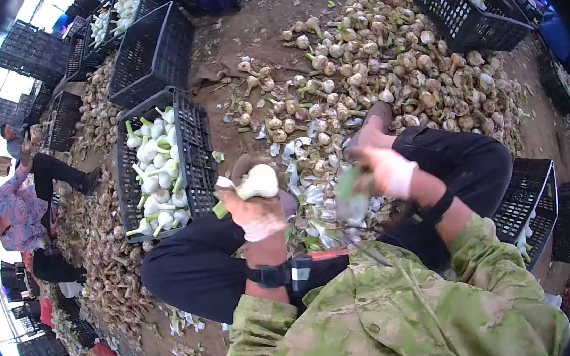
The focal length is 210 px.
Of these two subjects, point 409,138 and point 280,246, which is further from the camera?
point 409,138

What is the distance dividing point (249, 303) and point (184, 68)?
92.0 cm

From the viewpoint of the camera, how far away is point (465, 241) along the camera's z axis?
23.1cm

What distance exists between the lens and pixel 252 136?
28.85 inches

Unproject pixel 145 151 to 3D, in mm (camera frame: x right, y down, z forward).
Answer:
(-430, -86, 552)

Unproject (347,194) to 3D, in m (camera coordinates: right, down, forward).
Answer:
(0.118, 0.031, 0.388)

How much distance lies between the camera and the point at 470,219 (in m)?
0.233

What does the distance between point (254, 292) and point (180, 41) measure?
3.296 feet

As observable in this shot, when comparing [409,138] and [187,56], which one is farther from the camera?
[187,56]

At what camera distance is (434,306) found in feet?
0.488

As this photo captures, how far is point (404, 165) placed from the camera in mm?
299

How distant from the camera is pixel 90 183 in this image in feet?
2.831

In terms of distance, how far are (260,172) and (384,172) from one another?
0.639 feet

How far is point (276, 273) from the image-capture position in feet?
0.984

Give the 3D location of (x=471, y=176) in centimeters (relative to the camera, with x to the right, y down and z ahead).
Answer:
(39.0, -0.9, 31.6)

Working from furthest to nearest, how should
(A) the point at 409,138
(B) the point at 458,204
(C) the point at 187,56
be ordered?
1. (C) the point at 187,56
2. (A) the point at 409,138
3. (B) the point at 458,204

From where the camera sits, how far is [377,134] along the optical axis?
1.771 feet

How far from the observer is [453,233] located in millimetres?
245

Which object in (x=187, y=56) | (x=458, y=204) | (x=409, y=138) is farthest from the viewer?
(x=187, y=56)

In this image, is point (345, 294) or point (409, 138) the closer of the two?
point (345, 294)

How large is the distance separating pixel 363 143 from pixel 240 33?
72.7 cm

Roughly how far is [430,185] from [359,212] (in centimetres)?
15.8

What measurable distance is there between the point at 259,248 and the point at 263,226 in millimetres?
35
